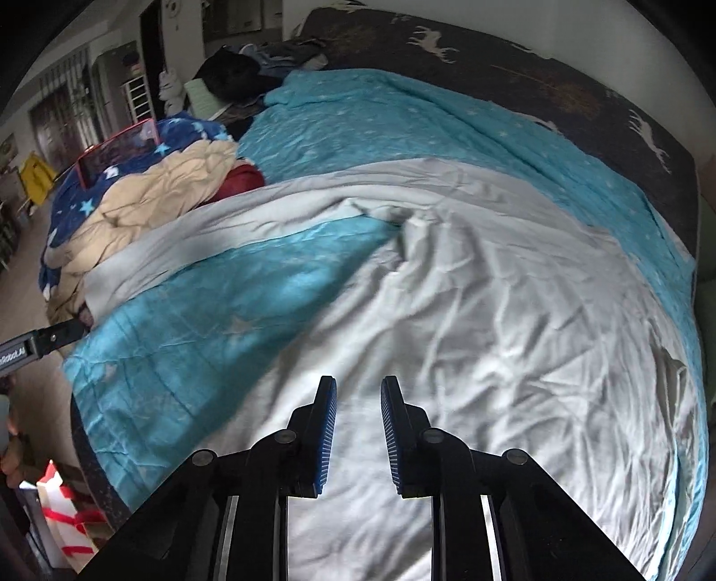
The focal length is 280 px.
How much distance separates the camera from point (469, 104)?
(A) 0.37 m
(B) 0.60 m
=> B
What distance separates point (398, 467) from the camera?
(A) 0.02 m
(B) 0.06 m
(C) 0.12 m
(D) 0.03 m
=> B
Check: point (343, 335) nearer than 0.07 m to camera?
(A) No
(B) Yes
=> A
